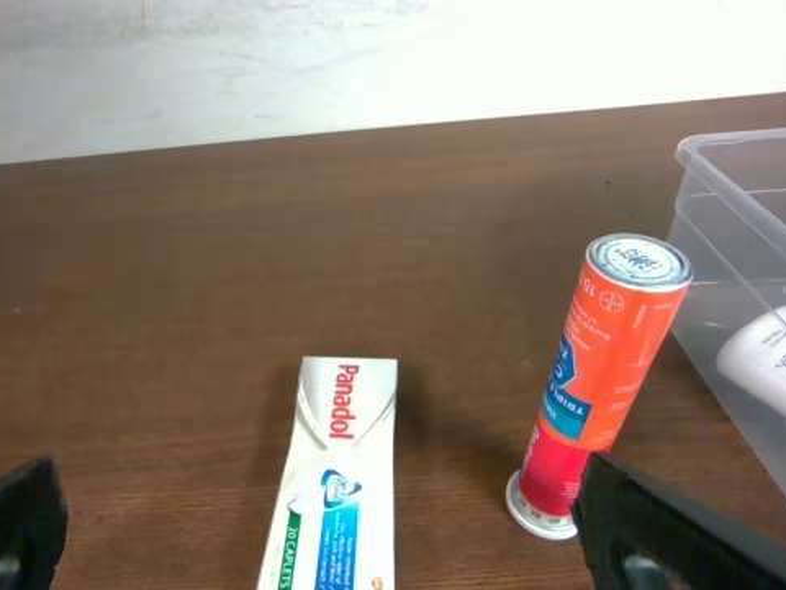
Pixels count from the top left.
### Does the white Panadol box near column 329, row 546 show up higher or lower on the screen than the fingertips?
Lower.

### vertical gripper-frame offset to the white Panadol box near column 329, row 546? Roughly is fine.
Down 103 mm.

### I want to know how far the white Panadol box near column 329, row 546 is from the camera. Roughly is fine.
203 mm.

